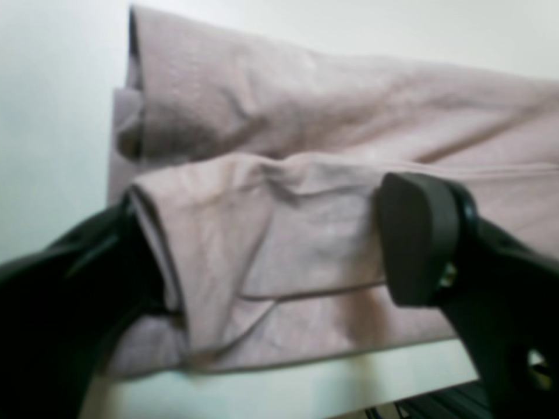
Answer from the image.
How far off is the point at (x=533, y=107) from whoever took this picture (cm)?

17.2cm

camera to the point at (x=40, y=50) distance pls
Give it in cm.

10.6cm

In the actual world, the point at (x=40, y=50) is how far from the point at (x=450, y=118) (cm)?

17.3cm

